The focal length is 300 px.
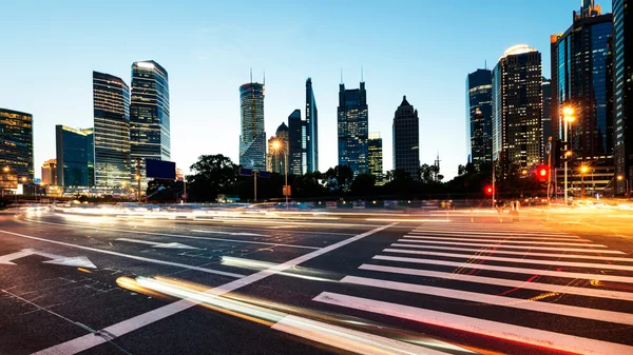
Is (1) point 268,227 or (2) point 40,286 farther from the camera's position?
(1) point 268,227

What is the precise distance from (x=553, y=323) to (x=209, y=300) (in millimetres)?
5540

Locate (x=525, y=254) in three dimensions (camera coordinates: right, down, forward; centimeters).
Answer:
(643, 236, 920)

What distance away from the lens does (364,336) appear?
4047 mm

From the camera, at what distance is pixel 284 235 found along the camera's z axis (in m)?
14.1

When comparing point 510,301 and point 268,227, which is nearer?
point 510,301

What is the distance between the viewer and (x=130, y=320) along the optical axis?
184 inches

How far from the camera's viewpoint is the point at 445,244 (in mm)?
10961

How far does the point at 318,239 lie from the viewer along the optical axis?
1277 cm

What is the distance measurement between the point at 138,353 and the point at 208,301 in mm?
1716

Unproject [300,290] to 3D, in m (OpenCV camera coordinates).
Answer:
(-0.33, 2.27, 6.02)

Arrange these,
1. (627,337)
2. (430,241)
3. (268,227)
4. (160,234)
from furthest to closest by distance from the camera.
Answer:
1. (268,227)
2. (160,234)
3. (430,241)
4. (627,337)

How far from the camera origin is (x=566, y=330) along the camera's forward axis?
13.7 feet

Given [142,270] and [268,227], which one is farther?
[268,227]

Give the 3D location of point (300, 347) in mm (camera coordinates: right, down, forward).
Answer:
(-207, 2152, 3801)

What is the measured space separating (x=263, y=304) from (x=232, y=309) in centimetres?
51

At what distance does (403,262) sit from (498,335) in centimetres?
414

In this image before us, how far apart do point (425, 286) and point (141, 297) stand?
559cm

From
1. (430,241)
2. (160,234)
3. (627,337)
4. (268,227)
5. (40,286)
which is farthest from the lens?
(268,227)

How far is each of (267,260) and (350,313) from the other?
4.41 m

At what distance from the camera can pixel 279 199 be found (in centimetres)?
5916

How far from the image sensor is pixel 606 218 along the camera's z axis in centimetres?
2031

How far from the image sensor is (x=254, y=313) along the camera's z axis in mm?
4871
